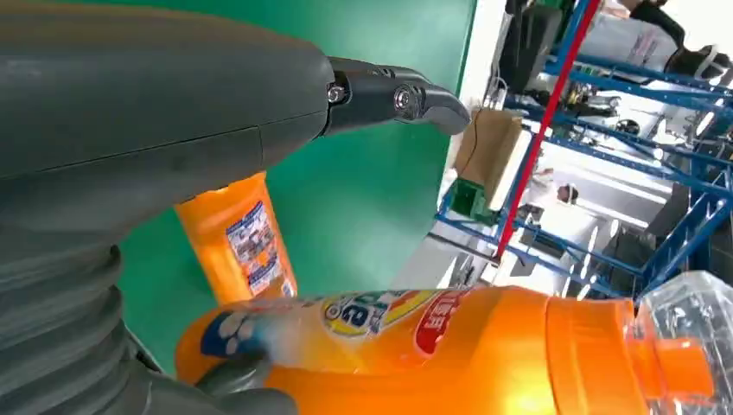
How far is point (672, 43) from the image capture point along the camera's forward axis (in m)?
1.98

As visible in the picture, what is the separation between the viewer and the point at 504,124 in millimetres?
1031
